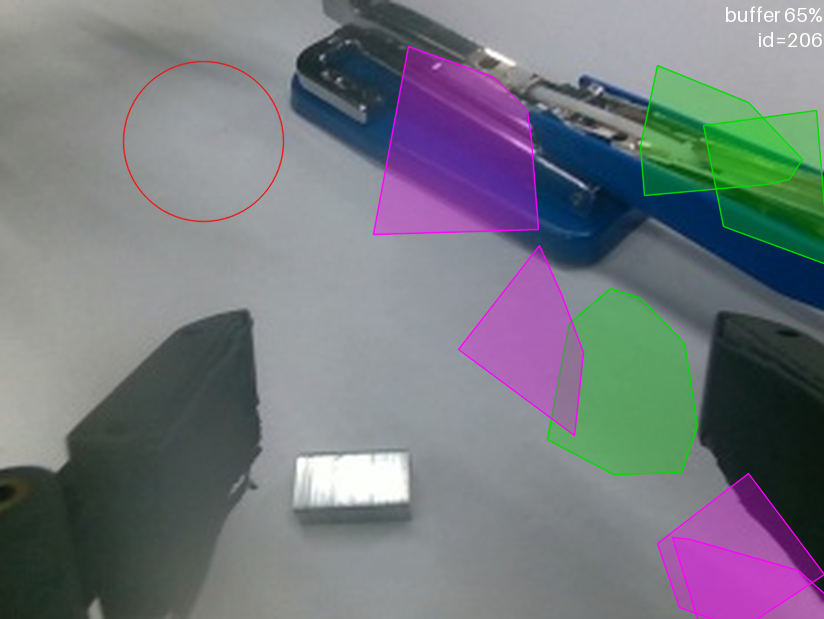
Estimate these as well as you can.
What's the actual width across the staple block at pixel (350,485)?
1.4 cm

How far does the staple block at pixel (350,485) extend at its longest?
2.4 cm

